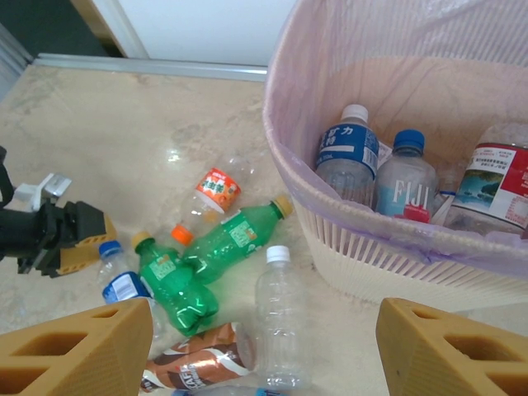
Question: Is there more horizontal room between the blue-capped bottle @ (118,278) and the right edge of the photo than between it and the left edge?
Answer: yes

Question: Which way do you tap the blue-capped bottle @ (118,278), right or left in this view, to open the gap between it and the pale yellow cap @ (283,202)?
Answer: left

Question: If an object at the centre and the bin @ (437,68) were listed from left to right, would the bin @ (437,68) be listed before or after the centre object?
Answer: after

